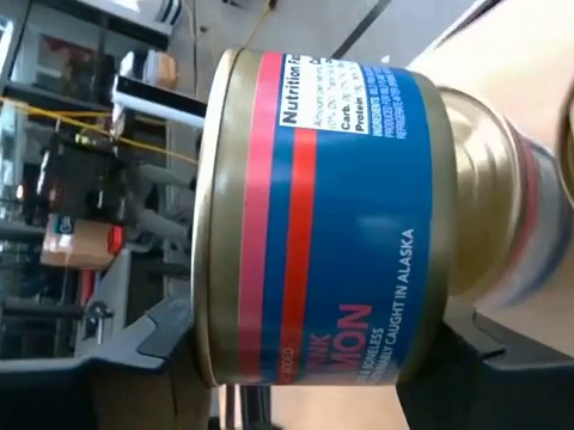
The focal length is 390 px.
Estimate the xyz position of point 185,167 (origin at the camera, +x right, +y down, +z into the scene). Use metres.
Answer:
(-0.896, -0.416, 3.380)

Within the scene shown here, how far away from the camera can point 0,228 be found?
2977 millimetres

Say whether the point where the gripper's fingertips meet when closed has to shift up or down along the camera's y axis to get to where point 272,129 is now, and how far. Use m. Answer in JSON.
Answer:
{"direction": "up", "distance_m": 0.033}

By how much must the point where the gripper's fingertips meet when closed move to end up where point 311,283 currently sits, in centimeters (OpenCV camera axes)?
(-0.1, -0.7, -4.3)

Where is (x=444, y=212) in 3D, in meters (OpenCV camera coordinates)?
(0.027, -0.001, 0.069)

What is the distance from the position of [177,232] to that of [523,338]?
3210 mm

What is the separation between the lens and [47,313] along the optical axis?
1.075m

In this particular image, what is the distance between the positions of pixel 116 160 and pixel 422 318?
238.7 cm

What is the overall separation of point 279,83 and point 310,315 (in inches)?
1.73

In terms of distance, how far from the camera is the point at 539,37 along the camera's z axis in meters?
0.161

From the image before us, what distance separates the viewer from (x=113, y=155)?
219.9 cm

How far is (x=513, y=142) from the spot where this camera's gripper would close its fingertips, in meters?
0.074

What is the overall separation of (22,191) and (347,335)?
12.723ft

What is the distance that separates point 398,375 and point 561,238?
0.308 ft

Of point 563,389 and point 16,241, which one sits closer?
point 563,389

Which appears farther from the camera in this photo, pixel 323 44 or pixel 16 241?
pixel 16 241

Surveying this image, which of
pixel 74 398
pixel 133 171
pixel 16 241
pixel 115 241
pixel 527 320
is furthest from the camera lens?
pixel 16 241

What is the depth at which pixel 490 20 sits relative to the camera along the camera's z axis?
0.605 ft

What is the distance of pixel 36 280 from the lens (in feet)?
9.986

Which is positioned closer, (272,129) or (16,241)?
(272,129)

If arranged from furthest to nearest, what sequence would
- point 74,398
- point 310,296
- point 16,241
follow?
point 16,241, point 310,296, point 74,398

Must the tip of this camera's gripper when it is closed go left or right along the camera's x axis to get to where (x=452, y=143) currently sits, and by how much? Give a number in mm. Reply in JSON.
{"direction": "right", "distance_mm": 26}

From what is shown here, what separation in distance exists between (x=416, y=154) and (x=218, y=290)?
0.140ft

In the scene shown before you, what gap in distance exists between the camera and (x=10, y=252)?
300.1 centimetres

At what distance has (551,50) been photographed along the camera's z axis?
15.6 centimetres

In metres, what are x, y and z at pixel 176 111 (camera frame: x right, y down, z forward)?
(-0.639, -0.595, 2.197)

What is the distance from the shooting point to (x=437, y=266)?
0.224ft
